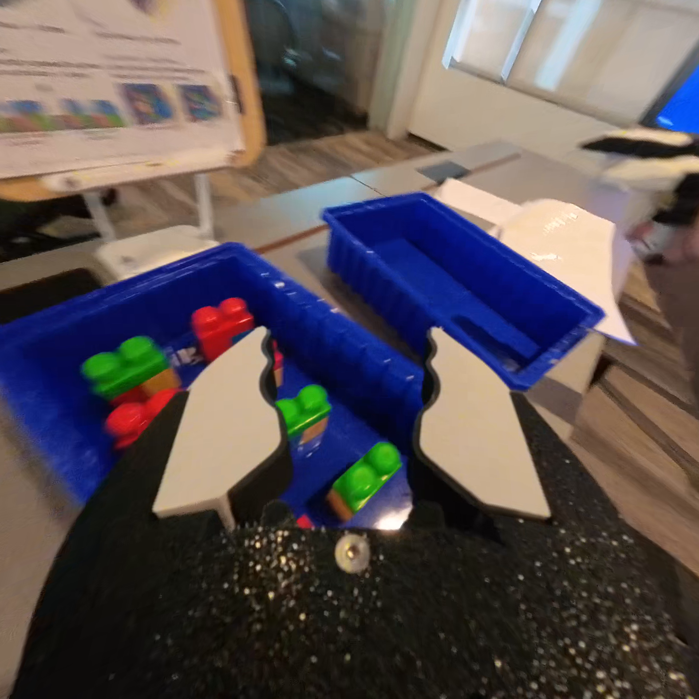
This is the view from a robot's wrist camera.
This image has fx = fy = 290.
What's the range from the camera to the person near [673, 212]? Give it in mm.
277 mm
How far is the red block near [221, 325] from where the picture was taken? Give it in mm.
356 mm
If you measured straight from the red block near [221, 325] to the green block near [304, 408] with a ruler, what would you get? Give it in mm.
155 mm
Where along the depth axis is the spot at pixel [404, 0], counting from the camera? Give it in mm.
3011 mm
